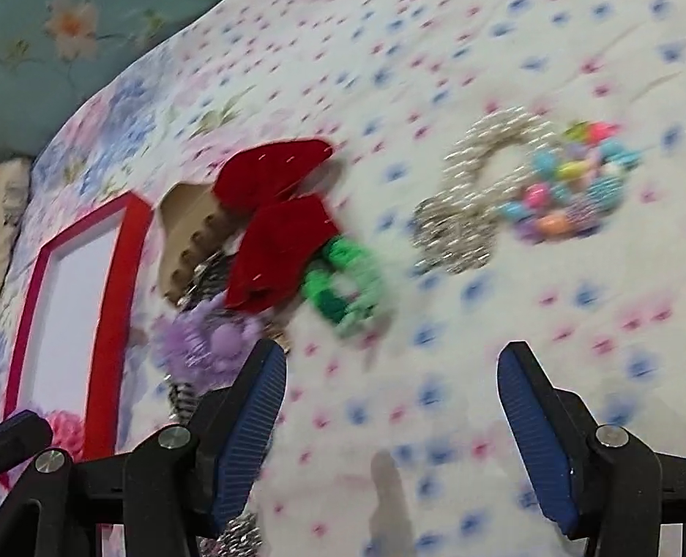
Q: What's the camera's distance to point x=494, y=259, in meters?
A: 0.180 m.
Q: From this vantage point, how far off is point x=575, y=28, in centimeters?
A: 20.1 cm.
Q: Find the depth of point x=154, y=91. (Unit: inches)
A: 19.0 in.
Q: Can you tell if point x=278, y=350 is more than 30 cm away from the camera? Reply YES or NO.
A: NO.
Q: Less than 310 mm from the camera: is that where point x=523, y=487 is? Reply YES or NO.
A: YES.
